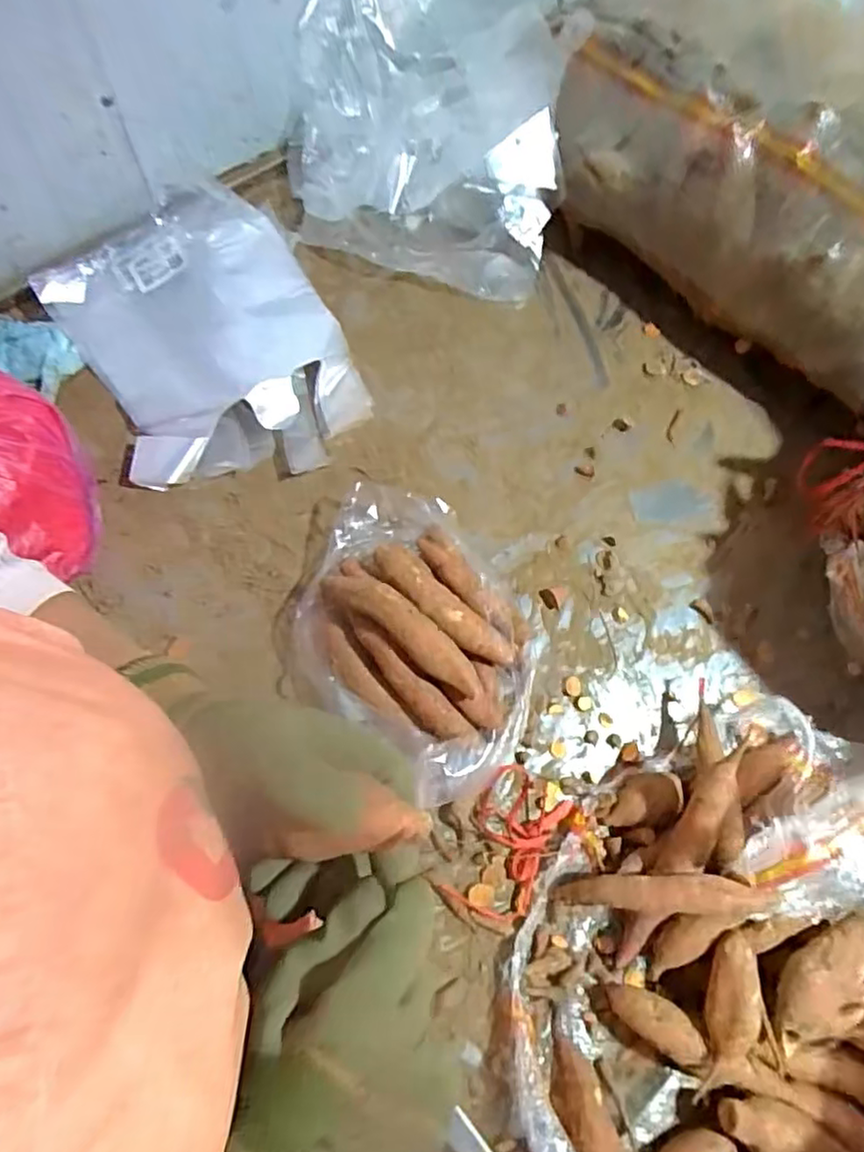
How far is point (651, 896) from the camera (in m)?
0.484
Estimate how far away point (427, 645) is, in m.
0.530
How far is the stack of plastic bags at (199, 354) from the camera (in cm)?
68.1
